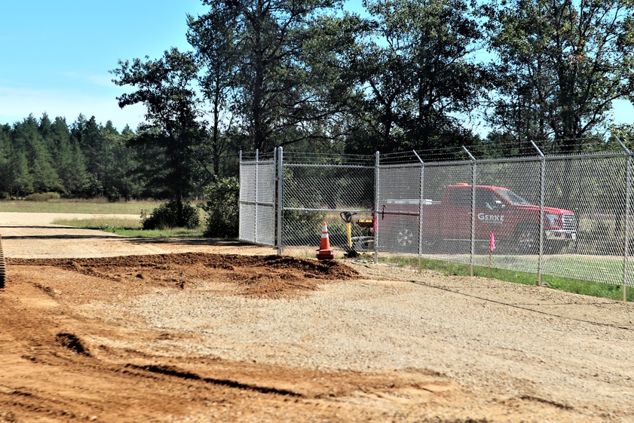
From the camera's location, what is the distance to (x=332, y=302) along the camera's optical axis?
11257 mm

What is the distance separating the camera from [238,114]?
32784mm

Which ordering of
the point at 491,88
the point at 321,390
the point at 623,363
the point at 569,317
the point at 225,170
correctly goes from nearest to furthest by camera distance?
the point at 321,390, the point at 623,363, the point at 569,317, the point at 491,88, the point at 225,170

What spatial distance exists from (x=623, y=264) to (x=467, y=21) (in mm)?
22454

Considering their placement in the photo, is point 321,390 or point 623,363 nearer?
point 321,390

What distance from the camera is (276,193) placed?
19.2m

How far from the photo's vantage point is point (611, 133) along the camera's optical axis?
25.7m

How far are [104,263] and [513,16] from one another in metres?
20.3

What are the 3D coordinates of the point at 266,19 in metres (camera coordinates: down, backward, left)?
(-8.29, -30.34, 2.18)

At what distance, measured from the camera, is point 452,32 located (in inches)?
1253

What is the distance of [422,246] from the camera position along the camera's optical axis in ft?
54.4

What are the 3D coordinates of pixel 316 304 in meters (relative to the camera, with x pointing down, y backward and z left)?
(1.45, -11.09, 0.01)

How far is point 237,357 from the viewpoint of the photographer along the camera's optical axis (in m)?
7.38

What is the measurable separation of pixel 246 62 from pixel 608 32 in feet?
48.9

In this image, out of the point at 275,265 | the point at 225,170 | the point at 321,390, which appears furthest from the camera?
the point at 225,170

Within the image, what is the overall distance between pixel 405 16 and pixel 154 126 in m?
14.4

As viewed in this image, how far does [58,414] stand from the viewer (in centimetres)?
542

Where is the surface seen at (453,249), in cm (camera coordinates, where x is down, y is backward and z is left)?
(84, -1587, -305)

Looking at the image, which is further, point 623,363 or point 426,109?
point 426,109

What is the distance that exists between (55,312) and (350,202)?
14.8m

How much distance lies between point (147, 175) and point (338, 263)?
23.8m

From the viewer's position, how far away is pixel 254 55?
101ft

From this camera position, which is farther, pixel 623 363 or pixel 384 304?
pixel 384 304
